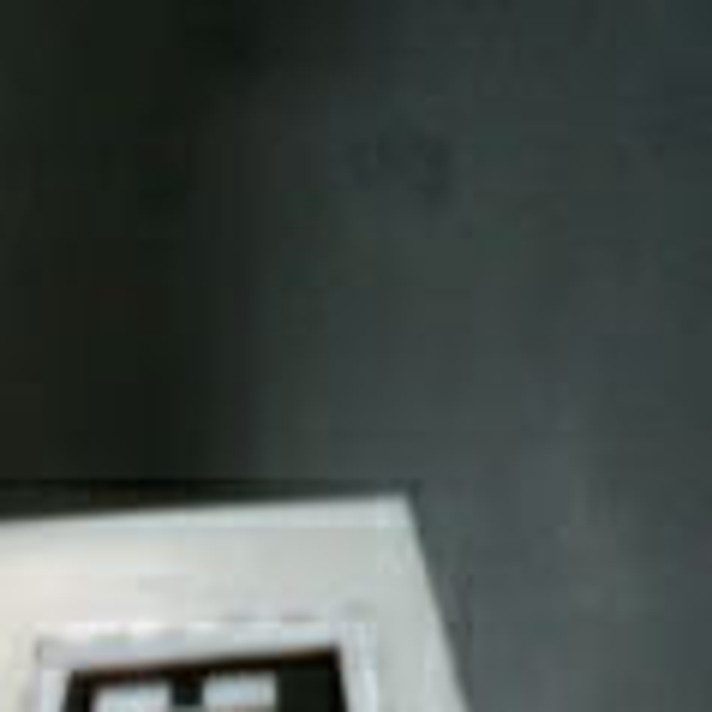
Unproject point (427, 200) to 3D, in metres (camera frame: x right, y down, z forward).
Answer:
(0.010, -0.012, 0.128)

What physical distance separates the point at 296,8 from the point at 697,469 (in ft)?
0.228

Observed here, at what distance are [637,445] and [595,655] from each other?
0.020 m

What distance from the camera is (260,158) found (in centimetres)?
12.4

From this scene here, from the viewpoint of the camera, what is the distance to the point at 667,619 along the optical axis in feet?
0.478

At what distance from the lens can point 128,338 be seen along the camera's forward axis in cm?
12.6

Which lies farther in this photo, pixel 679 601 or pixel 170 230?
pixel 679 601

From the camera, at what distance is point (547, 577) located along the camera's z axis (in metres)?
0.141

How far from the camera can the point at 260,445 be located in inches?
5.17

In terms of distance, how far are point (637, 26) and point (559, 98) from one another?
0.036ft

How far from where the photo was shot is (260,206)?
4.91 inches

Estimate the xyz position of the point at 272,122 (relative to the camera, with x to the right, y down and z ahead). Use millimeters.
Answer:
(-11, -17, 123)

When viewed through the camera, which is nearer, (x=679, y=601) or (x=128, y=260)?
(x=128, y=260)

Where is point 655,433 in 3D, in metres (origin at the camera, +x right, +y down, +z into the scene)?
(0.043, 0.006, 0.139)

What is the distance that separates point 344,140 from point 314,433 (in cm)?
2.4

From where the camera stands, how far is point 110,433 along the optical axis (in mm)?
128

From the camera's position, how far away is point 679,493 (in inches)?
5.58

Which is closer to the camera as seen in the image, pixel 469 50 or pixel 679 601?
pixel 469 50

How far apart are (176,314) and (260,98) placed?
0.020 metres

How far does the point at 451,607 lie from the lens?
5.52 inches
